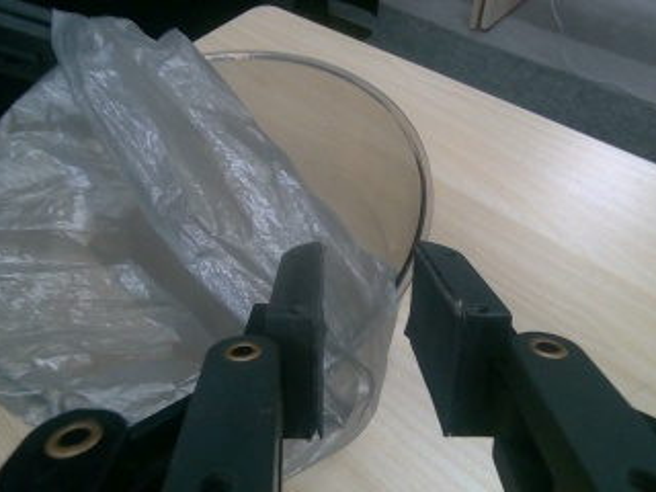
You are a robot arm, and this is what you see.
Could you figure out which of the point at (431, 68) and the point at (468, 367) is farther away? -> point at (431, 68)
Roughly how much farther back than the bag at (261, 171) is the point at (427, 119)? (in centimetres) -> 23.8
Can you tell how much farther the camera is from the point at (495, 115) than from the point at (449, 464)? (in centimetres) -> 15.9
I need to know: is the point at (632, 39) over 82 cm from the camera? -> yep
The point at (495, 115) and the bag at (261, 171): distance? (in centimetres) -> 30.8
